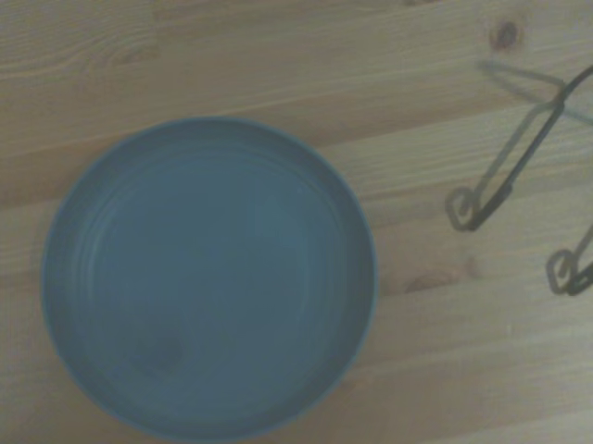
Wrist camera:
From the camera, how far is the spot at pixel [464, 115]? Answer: Around 0.367 m.
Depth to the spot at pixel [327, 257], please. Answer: Around 0.354 m.
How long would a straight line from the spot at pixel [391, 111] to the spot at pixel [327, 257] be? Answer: Around 0.104 m.
